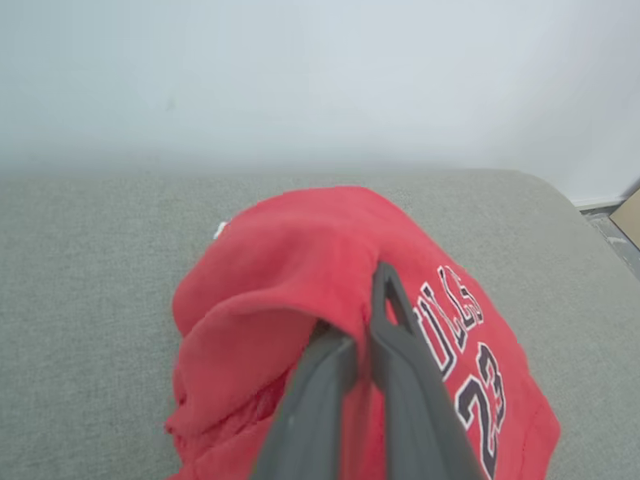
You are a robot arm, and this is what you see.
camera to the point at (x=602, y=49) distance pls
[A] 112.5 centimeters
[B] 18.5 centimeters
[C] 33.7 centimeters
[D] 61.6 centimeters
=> D
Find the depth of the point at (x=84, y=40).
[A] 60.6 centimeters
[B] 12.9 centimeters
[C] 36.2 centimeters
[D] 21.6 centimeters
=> C
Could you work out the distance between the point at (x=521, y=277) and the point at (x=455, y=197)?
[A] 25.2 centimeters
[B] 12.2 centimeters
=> B
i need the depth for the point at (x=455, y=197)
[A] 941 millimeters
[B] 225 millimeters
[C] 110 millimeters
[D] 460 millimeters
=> D
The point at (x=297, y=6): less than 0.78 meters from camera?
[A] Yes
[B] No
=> A
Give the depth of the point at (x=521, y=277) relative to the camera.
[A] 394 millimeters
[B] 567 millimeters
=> A
